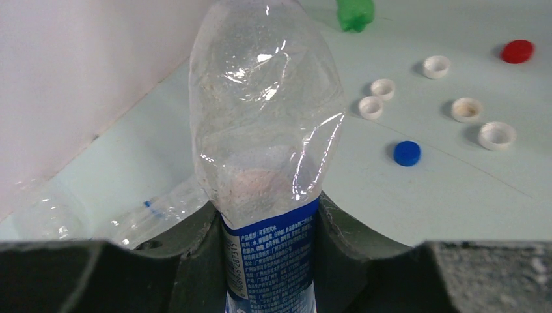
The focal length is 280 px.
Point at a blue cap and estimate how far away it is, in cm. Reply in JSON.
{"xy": [407, 152], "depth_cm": 33.3}
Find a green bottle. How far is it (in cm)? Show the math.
Pixel: (353, 14)
Endpoints: (338, 15), (373, 15)
Size in the image = 373 - 338 = 35 px
Real size ≈ 6.1 cm
Distance from the camera = focal length × real size / size in the image = 280 × 6.1 / 35 = 48.8 cm
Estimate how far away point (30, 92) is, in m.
0.469
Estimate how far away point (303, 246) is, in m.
0.106
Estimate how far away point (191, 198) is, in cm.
35.5
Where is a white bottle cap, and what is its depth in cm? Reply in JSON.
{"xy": [497, 133], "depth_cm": 31.6}
